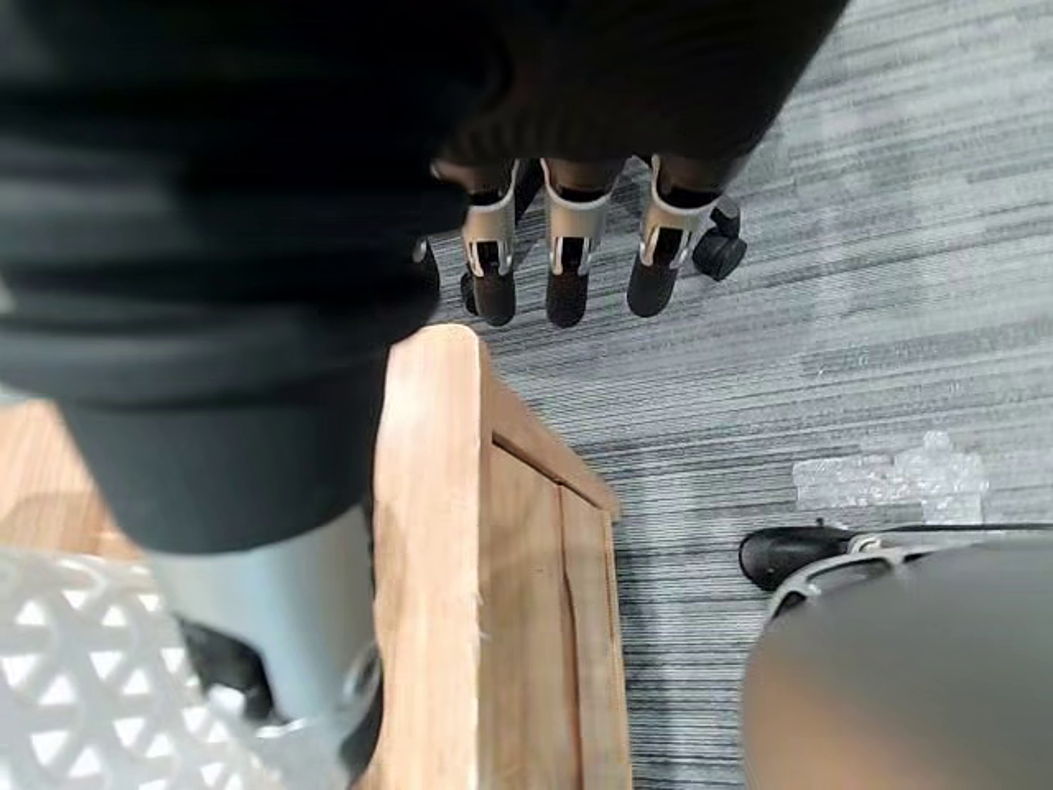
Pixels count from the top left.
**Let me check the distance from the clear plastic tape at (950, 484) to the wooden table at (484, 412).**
0.590 m

